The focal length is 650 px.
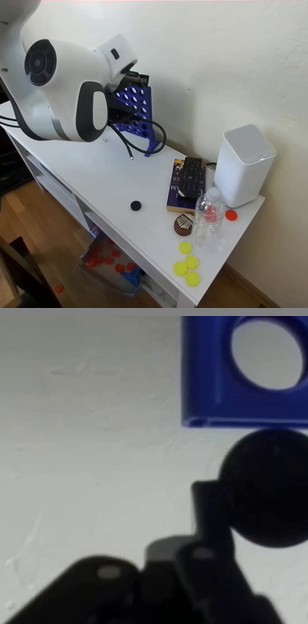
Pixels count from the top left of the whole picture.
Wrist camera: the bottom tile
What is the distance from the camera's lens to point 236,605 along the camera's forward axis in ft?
0.338

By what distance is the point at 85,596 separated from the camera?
0.371ft

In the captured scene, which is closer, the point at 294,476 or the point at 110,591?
the point at 110,591

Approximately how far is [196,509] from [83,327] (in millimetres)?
142

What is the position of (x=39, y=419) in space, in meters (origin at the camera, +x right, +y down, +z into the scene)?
(-0.046, -0.021, 0.263)

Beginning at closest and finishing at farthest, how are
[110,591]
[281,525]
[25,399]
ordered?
1. [110,591]
2. [281,525]
3. [25,399]

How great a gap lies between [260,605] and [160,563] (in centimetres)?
3.3

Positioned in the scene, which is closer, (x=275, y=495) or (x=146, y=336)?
(x=275, y=495)

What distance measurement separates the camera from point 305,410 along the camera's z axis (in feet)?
0.583

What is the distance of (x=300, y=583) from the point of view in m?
0.299

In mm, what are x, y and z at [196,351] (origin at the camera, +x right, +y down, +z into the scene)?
(12, -33, 178)

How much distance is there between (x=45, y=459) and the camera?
0.863ft

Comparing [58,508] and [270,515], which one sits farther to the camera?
[58,508]

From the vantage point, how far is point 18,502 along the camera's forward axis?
25.9 centimetres

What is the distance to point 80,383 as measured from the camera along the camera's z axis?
269 mm

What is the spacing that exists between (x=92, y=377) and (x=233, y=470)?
12.1 cm

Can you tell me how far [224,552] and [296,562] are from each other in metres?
0.180

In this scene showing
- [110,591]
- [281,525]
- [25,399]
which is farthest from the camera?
[25,399]

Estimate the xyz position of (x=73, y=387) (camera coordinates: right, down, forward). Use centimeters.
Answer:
(-3.3, -3.4, 26.8)

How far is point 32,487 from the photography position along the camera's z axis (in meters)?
0.261

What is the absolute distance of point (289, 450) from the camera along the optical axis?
16.7 centimetres

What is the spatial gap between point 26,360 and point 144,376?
5.0 cm
